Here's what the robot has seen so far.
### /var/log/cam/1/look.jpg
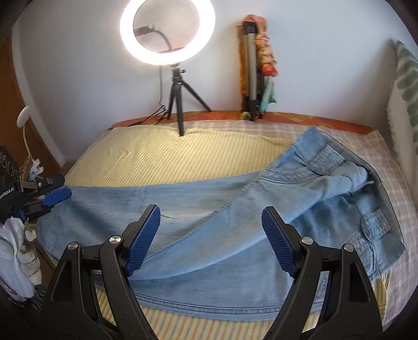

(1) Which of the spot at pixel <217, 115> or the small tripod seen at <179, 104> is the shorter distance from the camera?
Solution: small tripod seen at <179, 104>
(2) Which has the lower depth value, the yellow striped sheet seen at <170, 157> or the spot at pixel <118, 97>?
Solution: yellow striped sheet seen at <170, 157>
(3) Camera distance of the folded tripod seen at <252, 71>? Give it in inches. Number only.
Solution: 14.6
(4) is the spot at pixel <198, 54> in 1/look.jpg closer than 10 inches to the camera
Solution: Nope.
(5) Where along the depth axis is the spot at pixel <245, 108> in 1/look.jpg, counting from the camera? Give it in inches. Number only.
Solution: 18.4
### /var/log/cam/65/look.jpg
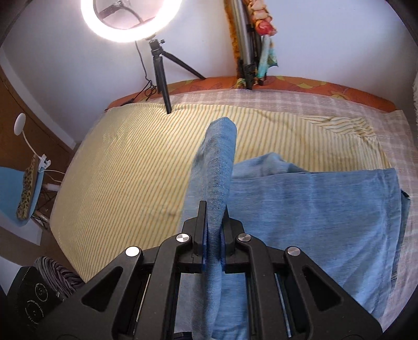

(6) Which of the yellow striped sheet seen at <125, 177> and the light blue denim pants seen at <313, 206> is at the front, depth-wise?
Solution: light blue denim pants
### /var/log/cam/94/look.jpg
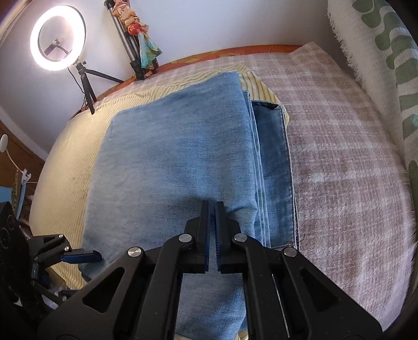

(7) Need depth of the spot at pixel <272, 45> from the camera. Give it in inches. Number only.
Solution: 13.2
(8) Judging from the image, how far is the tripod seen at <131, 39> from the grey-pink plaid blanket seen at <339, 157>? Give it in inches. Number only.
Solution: 20.1
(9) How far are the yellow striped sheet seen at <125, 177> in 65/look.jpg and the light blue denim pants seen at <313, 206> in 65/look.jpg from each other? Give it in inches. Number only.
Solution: 13.4
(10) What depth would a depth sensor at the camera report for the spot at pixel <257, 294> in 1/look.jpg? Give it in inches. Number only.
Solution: 5.9
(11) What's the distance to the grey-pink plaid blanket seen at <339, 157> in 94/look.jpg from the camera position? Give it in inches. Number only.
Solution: 5.7
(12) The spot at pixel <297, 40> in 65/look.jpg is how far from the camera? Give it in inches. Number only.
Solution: 10.3
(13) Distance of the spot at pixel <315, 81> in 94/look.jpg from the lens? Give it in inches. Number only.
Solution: 8.2
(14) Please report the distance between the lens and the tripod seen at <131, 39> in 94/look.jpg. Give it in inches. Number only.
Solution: 11.5
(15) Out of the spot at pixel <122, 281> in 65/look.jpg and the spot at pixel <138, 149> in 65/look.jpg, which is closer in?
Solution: spot at pixel <122, 281> in 65/look.jpg
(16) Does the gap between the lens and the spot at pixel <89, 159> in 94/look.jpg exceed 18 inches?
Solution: Nope.
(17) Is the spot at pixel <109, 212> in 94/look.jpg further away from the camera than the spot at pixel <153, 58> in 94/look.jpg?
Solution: Nope.
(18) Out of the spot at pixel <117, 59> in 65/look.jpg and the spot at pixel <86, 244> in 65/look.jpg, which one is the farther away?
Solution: spot at pixel <117, 59> in 65/look.jpg
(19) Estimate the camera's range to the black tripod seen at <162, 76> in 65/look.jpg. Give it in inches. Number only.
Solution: 13.6
